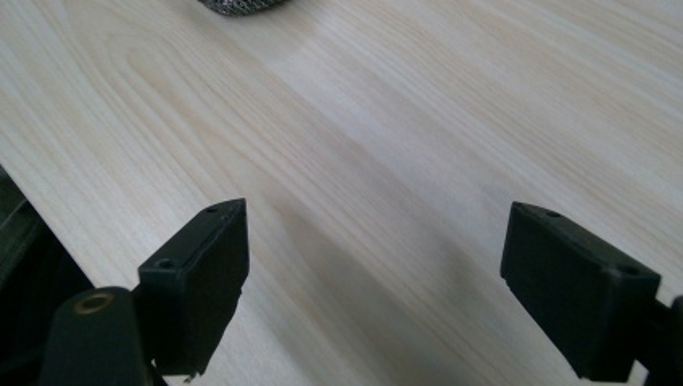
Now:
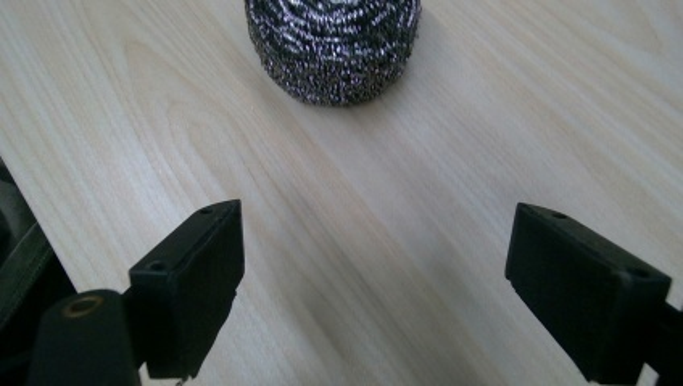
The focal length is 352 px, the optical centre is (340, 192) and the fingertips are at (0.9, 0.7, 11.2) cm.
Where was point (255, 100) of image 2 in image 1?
[184, 21]
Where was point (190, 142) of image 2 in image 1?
[130, 65]
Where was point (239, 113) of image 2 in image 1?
[170, 34]
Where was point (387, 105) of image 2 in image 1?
[300, 7]
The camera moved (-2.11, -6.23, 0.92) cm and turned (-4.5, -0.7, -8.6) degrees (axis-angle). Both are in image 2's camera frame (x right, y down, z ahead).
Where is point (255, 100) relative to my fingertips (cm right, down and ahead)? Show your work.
Same point in image 1: (184, 21)
Lens distortion: small
Without the rotation = (184, 21) rotated by (4.5, 0.7, 8.6) degrees = (213, -36)
Disparity in y = -36 - 100 = -136 px
Pixels from centre = -36 - 192 = -228 px
Depth = (focal length × move down - pixels from centre × move ahead) / disparity = (352 × (-6.23) - (-228) × 0.92) / (-136) = (-2192.96 - (-209.76)) / (-136) = -1983.2 / (-136) = 14.6 cm
Right of the camera = (x - centre x) × depth / focal length = (255 - 340) × 14.6 / 352 = -3.5 cm
Down from the camera = (y - centre y) × depth / focal length = (100 - 192) × 14.6 / 352 = -3.8 cm
From the fingertips = (right, down, depth) - fingertips = (-3.5, -3.8, 14.6) - (0.9, 0.7, 11.2) = (-4.4, -4.5, 3.4) cm
Between the fingers? no
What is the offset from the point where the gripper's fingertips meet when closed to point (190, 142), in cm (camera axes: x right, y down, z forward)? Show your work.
Same point in image 1: (130, 65)
Lens distortion: small
Without the rotation = (130, 65) rotated by (4.5, 0.7, 8.6) degrees = (152, 3)
Disparity in y = 3 - 142 = -139 px
Pixels from centre = 3 - 192 = -189 px
Depth = (focal length × move down - pixels from centre × move ahead) / disparity = (352 × (-6.23) - (-189) × 0.92) / (-139) = (-2192.96 - (-173.88)) / (-139) = -2019.08 / (-139) = 14.5 cm
Right of the camera = (x - centre x) × depth / focal length = (190 - 340) × 14.5 / 352 = -6.2 cm
Down from the camera = (y - centre y) × depth / focal length = (142 - 192) × 14.5 / 352 = -2.1 cm
From the fingertips = (right, down, depth) - fingertips = (-6.2, -2.1, 14.5) - (0.9, 0.7, 11.2) = (-7.1, -2.8, 3.3) cm
Between the fingers? no
